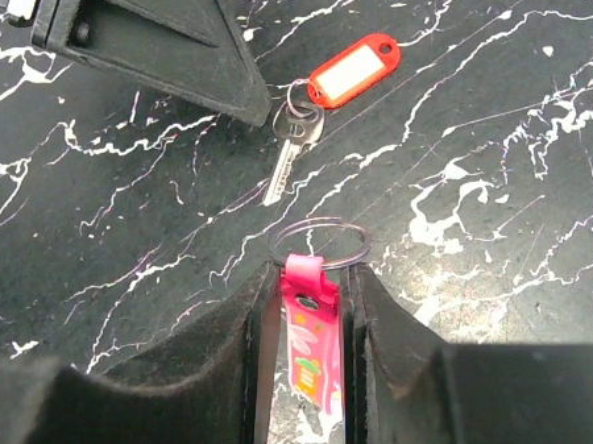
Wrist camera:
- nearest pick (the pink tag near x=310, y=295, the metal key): the pink tag
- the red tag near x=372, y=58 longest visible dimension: 2.0 in
